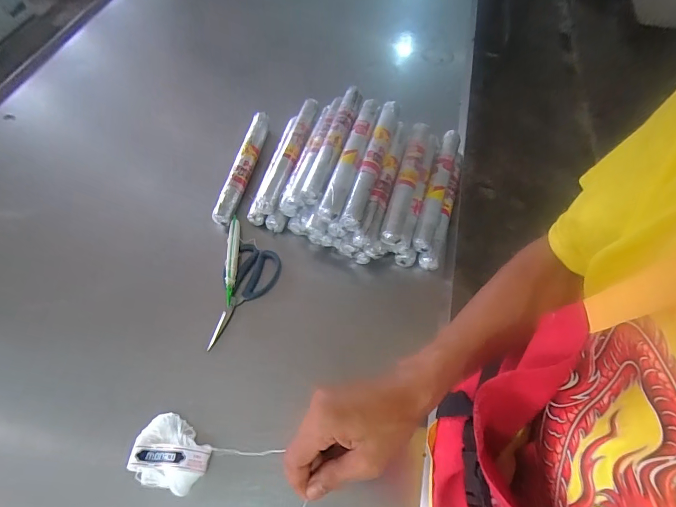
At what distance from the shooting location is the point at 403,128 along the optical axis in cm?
70.3

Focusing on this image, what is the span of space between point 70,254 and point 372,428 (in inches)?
26.47

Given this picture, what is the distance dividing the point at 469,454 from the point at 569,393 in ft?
0.528

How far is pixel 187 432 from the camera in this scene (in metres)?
0.504

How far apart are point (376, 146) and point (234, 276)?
0.330m

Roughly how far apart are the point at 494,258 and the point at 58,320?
70.62 inches

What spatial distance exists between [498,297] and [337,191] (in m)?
0.308

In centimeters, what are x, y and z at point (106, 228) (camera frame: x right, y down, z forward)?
(-46.7, -5.1, 74.2)

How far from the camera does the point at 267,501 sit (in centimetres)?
47.9

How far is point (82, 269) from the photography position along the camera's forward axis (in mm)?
694

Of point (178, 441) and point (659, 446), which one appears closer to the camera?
point (659, 446)

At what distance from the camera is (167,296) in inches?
28.25

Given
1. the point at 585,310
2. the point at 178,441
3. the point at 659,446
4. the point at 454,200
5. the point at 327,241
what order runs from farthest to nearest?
the point at 454,200 → the point at 327,241 → the point at 178,441 → the point at 585,310 → the point at 659,446

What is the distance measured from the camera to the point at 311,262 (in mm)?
682

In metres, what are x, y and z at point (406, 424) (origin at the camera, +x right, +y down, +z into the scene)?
(0.058, 0.145, 0.311)

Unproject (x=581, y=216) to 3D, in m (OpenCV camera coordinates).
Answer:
(0.219, -0.033, 0.330)

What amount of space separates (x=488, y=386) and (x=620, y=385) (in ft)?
0.285

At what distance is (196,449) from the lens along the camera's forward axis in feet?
1.584

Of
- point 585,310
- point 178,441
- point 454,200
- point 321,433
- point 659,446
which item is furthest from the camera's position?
point 454,200

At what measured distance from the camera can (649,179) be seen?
0.260 m

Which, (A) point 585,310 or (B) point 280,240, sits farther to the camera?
(B) point 280,240

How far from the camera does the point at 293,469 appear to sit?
1.013 ft
